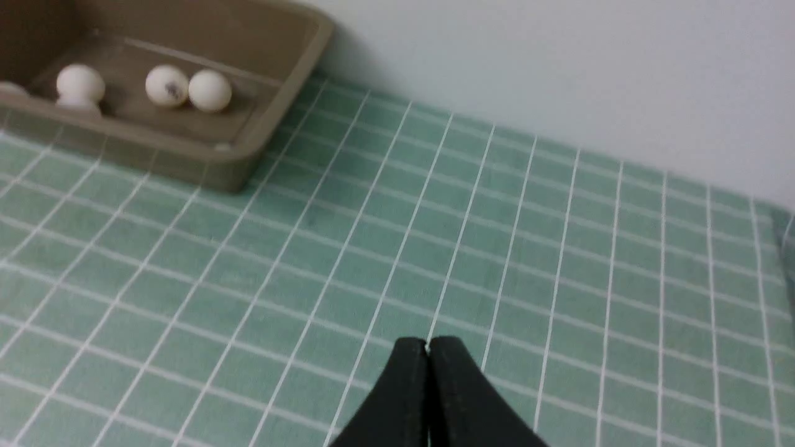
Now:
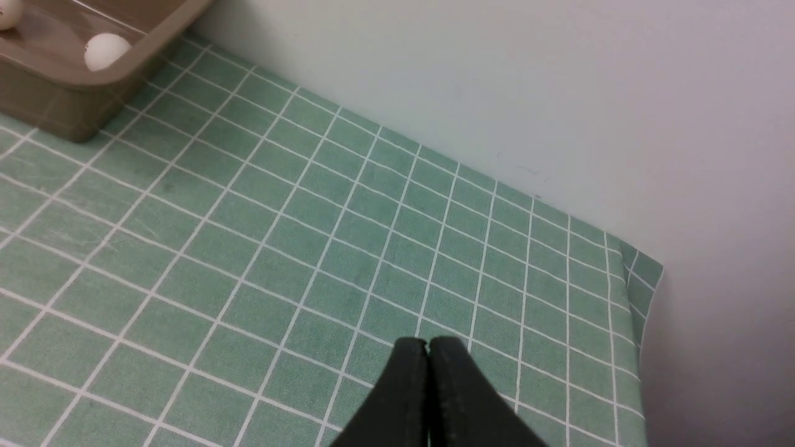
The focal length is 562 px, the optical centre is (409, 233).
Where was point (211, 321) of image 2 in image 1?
[362, 338]
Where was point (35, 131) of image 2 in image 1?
[198, 190]
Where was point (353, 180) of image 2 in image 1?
[471, 187]
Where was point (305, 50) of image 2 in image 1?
[413, 68]
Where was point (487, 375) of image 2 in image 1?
[627, 367]
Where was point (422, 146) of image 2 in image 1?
[537, 138]
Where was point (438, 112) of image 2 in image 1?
[549, 103]
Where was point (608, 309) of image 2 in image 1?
[759, 285]
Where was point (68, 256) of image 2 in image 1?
[241, 295]
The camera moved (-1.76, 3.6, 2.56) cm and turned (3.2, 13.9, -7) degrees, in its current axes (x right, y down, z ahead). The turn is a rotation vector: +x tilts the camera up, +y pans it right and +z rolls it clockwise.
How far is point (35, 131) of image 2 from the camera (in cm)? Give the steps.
Same point in image 1: (198, 190)
Lens distortion: small
With the camera's turn undone = (198, 190) rotated by (-3.2, -13.9, 7) degrees = (31, 180)
Shift in y = 180 - 131 = 49 px
Pixels from centre = 180 - 233 = -53 px
Depth = (focal length * move down - pixels from centre * move ahead) / shift = (562 * 3.6 - (-53) * 2.56) / 49 = (2023.2 - (-135.68)) / 49 = 2158.88 / 49 = 44.1 cm
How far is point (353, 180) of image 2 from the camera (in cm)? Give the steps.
Same point in image 1: (471, 187)
Lens distortion: small
With the camera's turn undone = (471, 187) rotated by (-3.2, -13.9, 7) degrees = (338, 218)
Shift in y = 218 - 180 = 38 px
Pixels from centre = 218 - 233 = -15 px
Depth = (focal length * move down - pixels from centre * move ahead) / shift = (562 * 3.6 - (-15) * 2.56) / 38 = (2023.2 - (-38.4)) / 38 = 2061.6 / 38 = 54.3 cm
